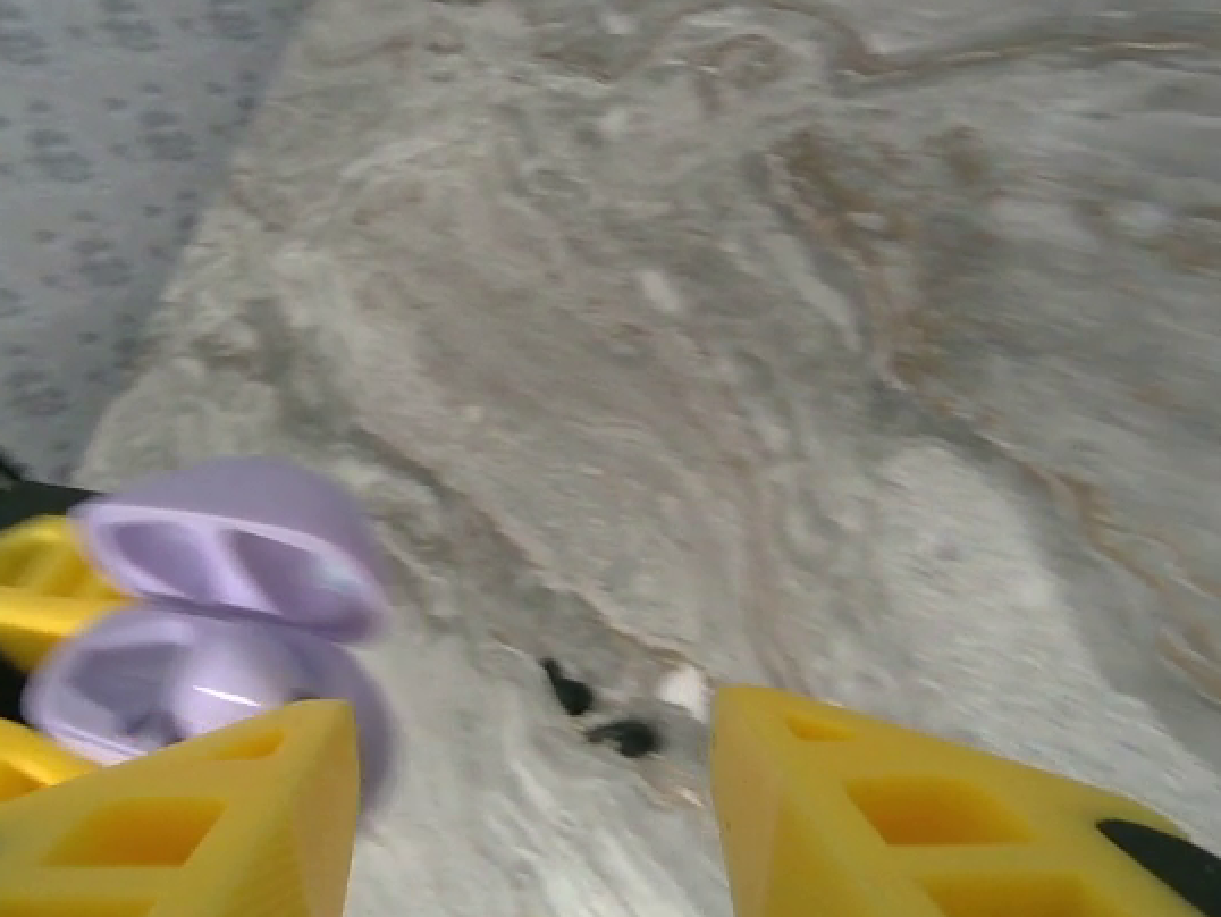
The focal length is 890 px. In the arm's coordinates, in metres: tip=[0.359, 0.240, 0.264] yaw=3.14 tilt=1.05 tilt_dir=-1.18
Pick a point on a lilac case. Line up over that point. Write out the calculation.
Lilac case: at (250, 557)
Going straight down, the gripper lands at: (977, 815)
Offset right in the image ≈ -0.035 m
Offset up in the image ≈ 0.024 m
Image right, in the arm's axes = (cos(yaw), sin(yaw)) = (cos(3.14), sin(3.14)) = (-1.000, 0.002)
Image up, in the arm's axes = (-sin(yaw), cos(yaw)) = (-0.002, -1.000)
Move = offset right * image right + offset up * image up = -0.035 * (-1.000, 0.002) + 0.024 * (-0.002, -1.000) = (0.035, -0.024) m
New position = tip + move = (0.359, 0.240) + (0.035, -0.024) = (0.394, 0.216) m
Distance to move = sqrt(0.035^2 + (-0.024)^2) = 0.042 m
Already lined up (within 0.02 m)? 0.042 >= 0.02, so no
